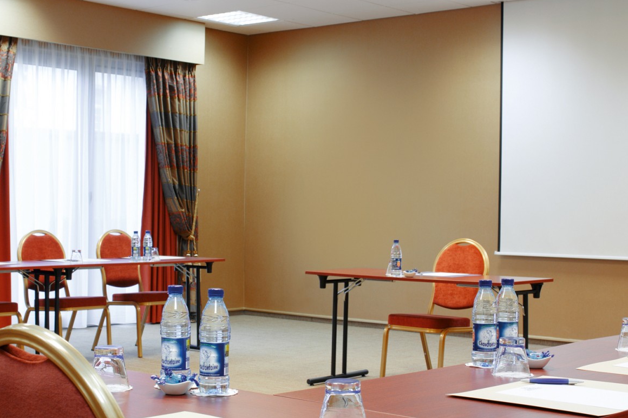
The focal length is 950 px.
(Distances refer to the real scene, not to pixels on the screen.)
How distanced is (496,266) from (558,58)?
6.09 ft

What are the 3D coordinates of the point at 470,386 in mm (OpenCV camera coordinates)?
(376, 426, 2259)

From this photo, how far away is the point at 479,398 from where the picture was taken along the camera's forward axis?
208 cm

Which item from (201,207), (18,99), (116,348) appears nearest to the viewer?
(116,348)

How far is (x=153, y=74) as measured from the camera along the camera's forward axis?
9187mm

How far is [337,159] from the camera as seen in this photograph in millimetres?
9511

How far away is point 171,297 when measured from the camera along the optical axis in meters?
2.17

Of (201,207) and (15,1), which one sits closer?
(15,1)

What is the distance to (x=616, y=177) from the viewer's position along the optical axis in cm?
771

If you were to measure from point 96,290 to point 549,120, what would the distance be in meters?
4.36

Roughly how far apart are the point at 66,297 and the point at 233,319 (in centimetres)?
262

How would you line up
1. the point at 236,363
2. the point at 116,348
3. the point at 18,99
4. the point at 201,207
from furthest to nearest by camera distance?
the point at 201,207, the point at 18,99, the point at 236,363, the point at 116,348

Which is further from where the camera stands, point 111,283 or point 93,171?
point 93,171

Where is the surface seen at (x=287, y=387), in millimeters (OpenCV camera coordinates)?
(-166, 1108, 5842)

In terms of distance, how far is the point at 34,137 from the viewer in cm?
836

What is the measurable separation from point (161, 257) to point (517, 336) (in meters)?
4.98

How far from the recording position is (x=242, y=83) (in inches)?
403

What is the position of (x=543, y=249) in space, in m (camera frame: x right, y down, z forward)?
(1.97, 0.34, 8.13)

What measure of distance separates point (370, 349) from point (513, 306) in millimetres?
4998

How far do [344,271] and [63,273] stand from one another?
1.96 metres

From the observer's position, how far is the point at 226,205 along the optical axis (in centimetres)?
1003

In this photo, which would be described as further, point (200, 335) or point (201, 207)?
point (201, 207)

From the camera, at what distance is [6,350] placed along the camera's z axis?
1384 millimetres
